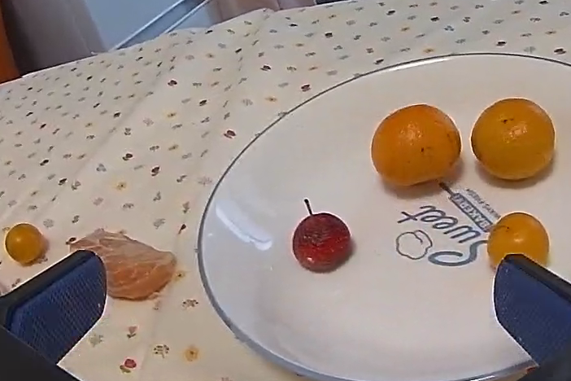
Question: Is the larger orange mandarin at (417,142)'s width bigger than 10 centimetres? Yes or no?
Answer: No.

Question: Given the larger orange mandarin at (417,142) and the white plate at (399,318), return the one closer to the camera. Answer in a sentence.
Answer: Looking at the larger orange mandarin at (417,142) and the white plate at (399,318), what sits nearer the lens is the white plate.

